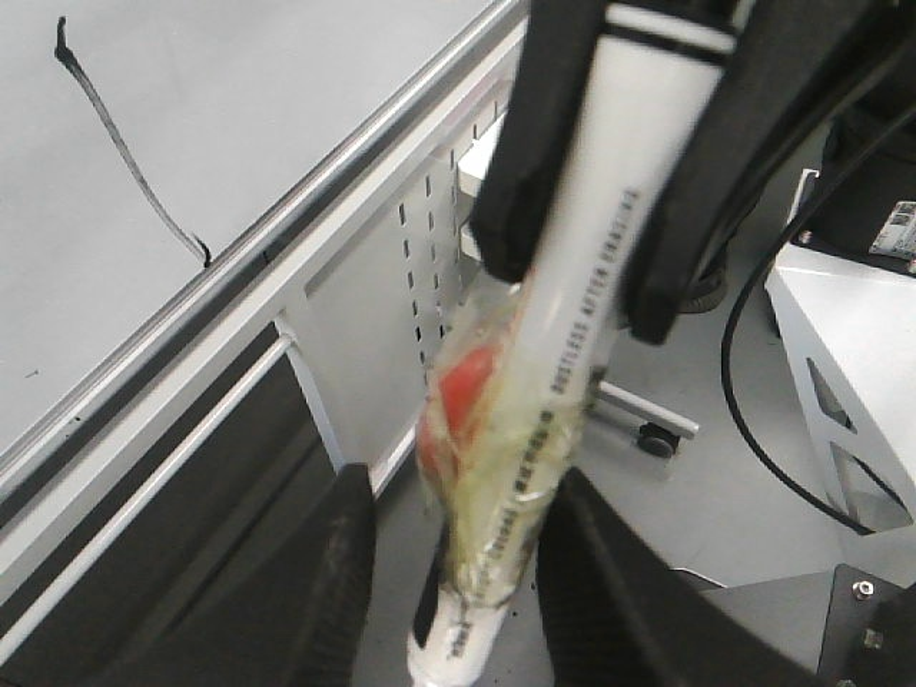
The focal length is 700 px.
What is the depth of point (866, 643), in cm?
40.2
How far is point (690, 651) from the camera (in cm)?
6.7
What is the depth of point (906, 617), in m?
0.403
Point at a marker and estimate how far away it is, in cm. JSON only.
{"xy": [616, 215], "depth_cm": 8.8}
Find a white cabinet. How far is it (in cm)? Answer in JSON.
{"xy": [845, 372], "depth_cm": 46.2}
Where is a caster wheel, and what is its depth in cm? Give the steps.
Location: (659, 441)
Edge pixels: (639, 433), (676, 451)
Size in pixels = √((676 - 639)² + (451 - 433)²) = 41 px
Actual size ≈ 6.8 cm
Depth = focal length · actual size / size in pixels = 700 · 6.8 / 41 = 116.1 cm
